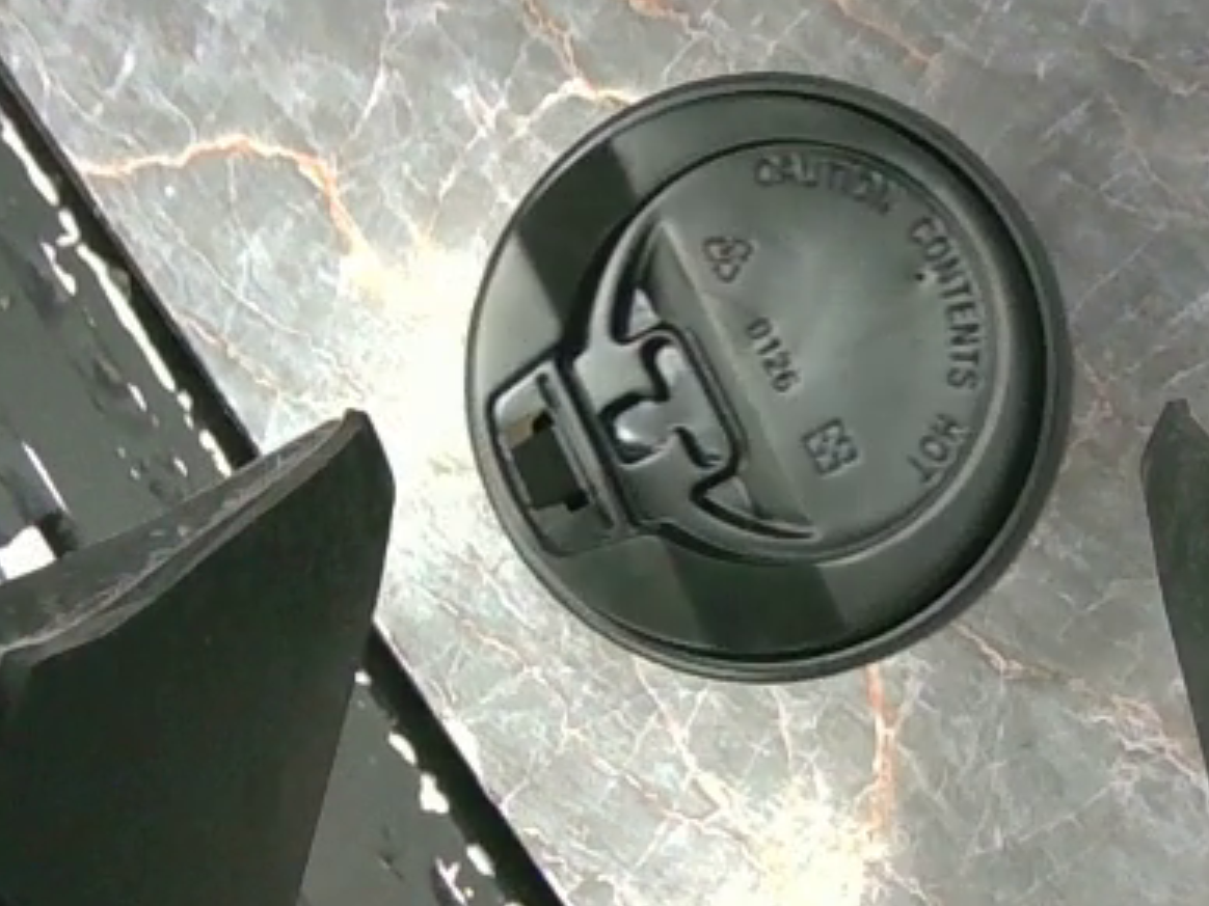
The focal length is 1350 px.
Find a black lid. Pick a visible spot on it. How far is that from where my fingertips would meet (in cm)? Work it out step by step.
Where the fingertips would meet: at (764, 446), depth ~ 15.0 cm
Black lid: at (771, 344), depth ~ 18.8 cm
Forward = object depth - fingertip depth = 18.8 - 15.0 = 3.8 cm
Right of the fingertips ~ 0.1 cm
Down from the fingertips ~ -1.0 cm
Distance = sqrt(forward**2 + right**2 + down**2) = sqrt(3.8**2 + 0.1**2 + (-1.0)**2) = 3.9 cm
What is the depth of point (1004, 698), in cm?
27.8
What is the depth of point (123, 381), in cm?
31.6
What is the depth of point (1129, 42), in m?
0.288
